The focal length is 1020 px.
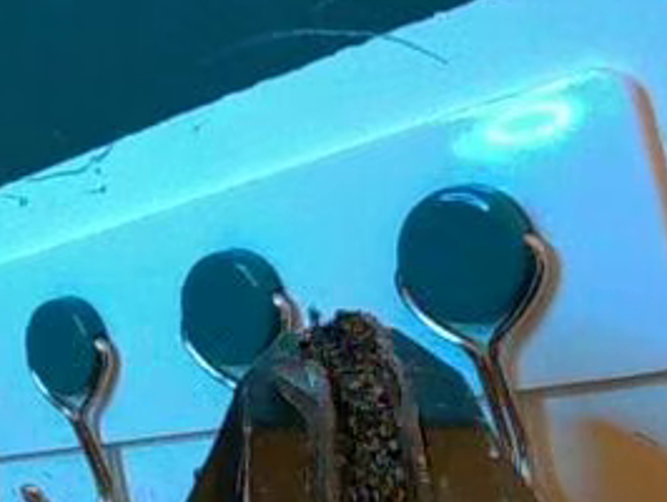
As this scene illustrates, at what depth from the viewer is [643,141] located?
115 millimetres

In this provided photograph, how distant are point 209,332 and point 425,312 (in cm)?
3.7

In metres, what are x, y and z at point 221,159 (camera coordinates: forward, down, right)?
(0.150, -0.014, -0.017)

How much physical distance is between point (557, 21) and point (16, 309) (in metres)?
0.109

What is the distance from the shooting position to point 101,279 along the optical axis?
0.166 m

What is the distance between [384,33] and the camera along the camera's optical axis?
0.435 ft

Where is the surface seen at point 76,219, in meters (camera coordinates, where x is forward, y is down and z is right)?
(0.169, -0.005, -0.044)

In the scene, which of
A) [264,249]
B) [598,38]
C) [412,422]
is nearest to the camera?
[412,422]

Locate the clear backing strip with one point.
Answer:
(610, 299)

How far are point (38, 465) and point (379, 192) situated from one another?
0.089 meters

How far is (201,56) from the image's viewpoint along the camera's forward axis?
15.1 cm

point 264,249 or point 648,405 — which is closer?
point 648,405

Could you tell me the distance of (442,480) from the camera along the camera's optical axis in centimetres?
8.2

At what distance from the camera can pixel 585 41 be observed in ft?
0.387

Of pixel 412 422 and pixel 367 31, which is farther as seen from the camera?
pixel 367 31

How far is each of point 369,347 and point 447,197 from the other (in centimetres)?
3.6

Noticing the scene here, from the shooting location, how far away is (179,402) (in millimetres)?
157

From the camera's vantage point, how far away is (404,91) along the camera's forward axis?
132 mm
